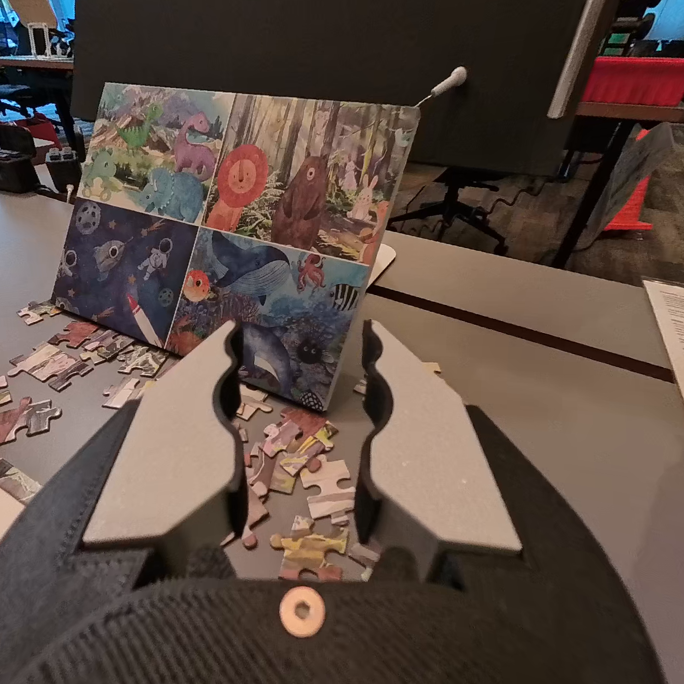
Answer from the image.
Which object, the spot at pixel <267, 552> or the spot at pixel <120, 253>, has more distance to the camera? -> the spot at pixel <120, 253>
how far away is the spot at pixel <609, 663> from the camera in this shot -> 0.051 metres
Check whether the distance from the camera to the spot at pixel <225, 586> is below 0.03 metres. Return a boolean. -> false
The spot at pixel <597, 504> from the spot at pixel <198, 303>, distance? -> 0.311 metres
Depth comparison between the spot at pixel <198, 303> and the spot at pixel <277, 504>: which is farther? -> the spot at pixel <198, 303>
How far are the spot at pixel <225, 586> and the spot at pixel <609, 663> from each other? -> 0.052 metres
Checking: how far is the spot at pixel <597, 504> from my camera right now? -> 0.241 metres
